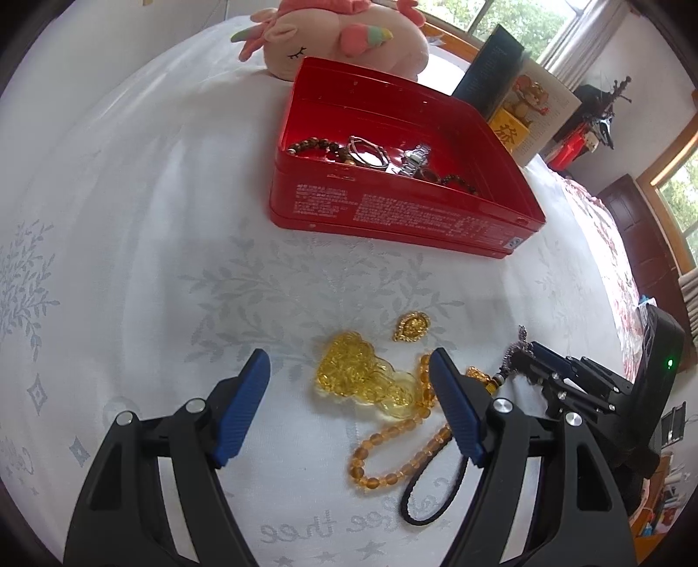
<question>Does the surface at [330, 148] or the red tin located at [392, 214] sit farther from the camera?
a. the surface at [330, 148]
b. the red tin located at [392, 214]</question>
<answer>a</answer>
<question>Farther one, the surface at [537, 274] or the surface at [172, 148]?
a. the surface at [537, 274]
b. the surface at [172, 148]</question>
<answer>a</answer>
<question>depth from camera for the surface at [474, 170]
a. 30.9 cm
b. 63.6 cm
c. 44.4 cm</question>
<answer>a</answer>
<question>How far does the surface at [234, 117] lie from the point of view of this shot?
a. 47.3 cm
b. 24.1 cm</question>
<answer>b</answer>
<question>Depth to the surface at [575, 223], please.
a. 40.5 cm
b. 22.0 cm
c. 138.2 cm
d. 74.8 cm</question>
<answer>a</answer>
<question>I want to know how far the surface at [347, 118] is from the camera.
a. 6.5 cm
b. 3.0 cm
c. 13.7 cm
d. 29.1 cm</question>
<answer>d</answer>
